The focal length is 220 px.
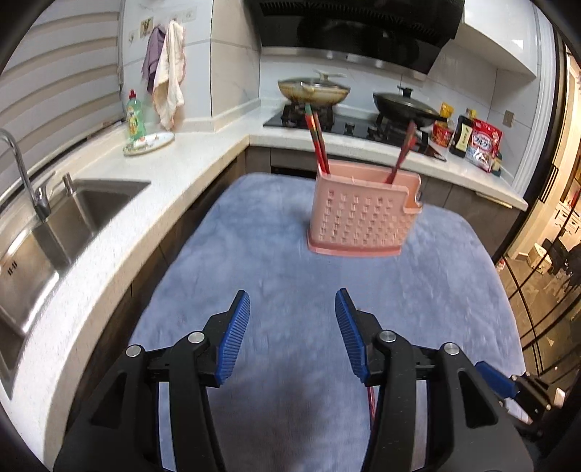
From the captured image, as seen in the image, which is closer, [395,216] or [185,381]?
[185,381]

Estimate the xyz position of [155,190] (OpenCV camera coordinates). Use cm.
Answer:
(-29.2, -9.7, 41.1)

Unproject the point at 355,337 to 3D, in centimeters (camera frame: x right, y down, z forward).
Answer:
(2.6, 4.1, 8.1)

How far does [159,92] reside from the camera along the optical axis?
0.574m

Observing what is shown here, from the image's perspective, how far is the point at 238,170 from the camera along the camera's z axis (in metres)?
0.704

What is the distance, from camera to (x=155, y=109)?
629mm

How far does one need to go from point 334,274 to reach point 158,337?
288 millimetres

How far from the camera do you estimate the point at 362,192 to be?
306 millimetres

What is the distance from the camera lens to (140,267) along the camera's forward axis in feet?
1.001

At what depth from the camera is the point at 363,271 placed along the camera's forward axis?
1.207 ft

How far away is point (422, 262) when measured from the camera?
0.390 metres

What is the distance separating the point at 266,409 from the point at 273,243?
27.3cm

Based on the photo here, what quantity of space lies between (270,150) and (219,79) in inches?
13.78

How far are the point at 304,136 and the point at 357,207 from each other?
1.620 ft

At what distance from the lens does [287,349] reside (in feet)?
0.850

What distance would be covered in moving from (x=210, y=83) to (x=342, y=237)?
68.4cm

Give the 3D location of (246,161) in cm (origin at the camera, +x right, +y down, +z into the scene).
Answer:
(-16.9, -27.7, 79.1)

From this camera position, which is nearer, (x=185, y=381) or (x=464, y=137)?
(x=185, y=381)

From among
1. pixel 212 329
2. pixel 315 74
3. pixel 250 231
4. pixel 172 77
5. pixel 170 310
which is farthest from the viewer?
pixel 315 74

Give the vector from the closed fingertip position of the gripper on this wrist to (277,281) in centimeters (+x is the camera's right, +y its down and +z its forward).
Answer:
(-2.1, 3.5, 20.8)

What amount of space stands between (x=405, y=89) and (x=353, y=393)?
1047mm

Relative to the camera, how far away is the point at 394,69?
834 mm

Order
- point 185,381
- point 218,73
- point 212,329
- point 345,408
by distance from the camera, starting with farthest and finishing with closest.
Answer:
1. point 218,73
2. point 345,408
3. point 212,329
4. point 185,381

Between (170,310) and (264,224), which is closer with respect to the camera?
(170,310)

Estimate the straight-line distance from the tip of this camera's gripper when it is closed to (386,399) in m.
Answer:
0.089

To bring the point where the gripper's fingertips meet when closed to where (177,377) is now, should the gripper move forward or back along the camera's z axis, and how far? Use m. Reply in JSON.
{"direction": "back", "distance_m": 0.076}

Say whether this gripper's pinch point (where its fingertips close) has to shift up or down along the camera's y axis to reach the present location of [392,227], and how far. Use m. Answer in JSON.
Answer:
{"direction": "up", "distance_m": 0.048}
